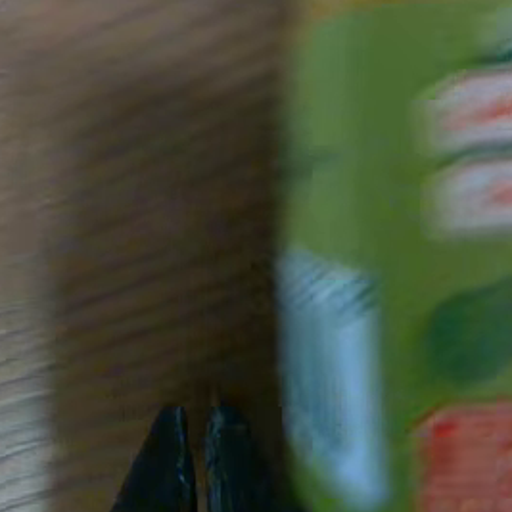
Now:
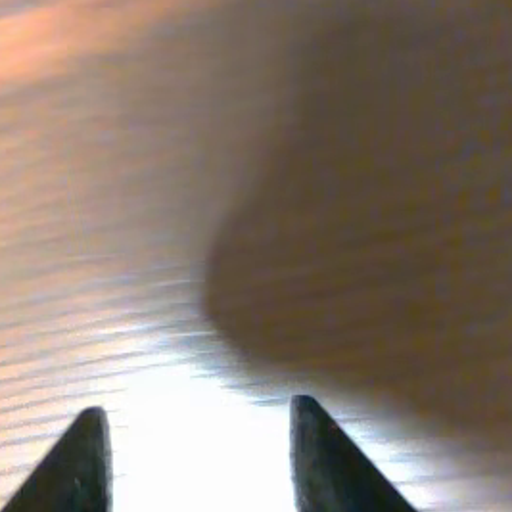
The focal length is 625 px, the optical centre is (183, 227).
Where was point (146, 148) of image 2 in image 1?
out of view
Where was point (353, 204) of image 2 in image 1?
[142, 232]
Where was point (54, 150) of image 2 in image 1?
out of view
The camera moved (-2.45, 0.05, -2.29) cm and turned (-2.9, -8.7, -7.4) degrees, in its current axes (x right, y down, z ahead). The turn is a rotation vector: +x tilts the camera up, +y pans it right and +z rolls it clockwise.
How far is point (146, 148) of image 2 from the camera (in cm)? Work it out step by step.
In image 1: out of view, so can't triangulate
Estimated depth ≈ 13.3 cm
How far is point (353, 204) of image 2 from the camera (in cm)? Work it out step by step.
In image 1: (142, 232)
Lens distortion: small
With the camera's turn undone = (142, 232) rotated by (2.9, 8.7, 7.4) degrees = (239, 201)
Disparity in x = 239 - 353 = -114 px
Pixels from centre = 239 - 183 = 56 px
Depth = (focal length * move right - pixels from centre * move ahead) / disparity = (625 * (-2.45) - 56 * (-2.29)) / (-114) = (-1531.25 - (-128.24)) / (-114) = -1403.01 / (-114) = 12.3 cm
